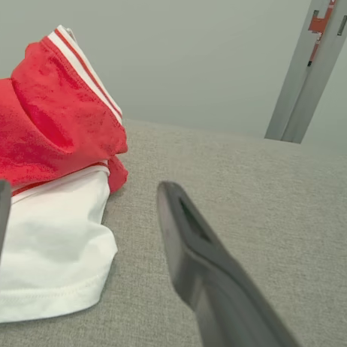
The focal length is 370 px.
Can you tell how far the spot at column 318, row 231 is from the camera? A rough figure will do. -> In this image, the depth of the spot at column 318, row 231 is roughly 34 cm.
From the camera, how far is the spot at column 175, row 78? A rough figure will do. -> Relative to the camera, the spot at column 175, row 78 sits at a depth of 78 cm.
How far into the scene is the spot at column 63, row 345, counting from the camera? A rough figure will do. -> The spot at column 63, row 345 has a depth from the camera of 20 cm.
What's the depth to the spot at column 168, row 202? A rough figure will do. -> Measured from the camera, the spot at column 168, row 202 is 10 cm away.
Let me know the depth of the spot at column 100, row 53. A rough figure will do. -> Seen from the camera, the spot at column 100, row 53 lies at a depth of 75 cm.
